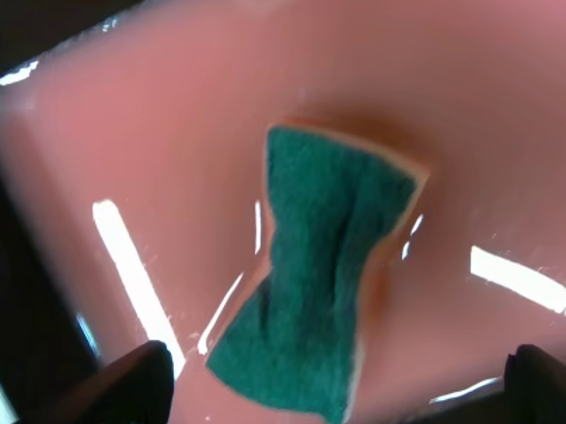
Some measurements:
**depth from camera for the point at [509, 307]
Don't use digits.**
fifteen centimetres

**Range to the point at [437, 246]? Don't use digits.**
fifteen centimetres

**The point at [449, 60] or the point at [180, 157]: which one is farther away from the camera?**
the point at [180, 157]

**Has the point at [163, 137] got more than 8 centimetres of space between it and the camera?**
yep

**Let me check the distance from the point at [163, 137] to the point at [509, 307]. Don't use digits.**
fourteen centimetres

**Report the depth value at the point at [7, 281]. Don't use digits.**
seventeen centimetres

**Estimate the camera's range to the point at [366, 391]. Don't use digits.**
seventeen centimetres

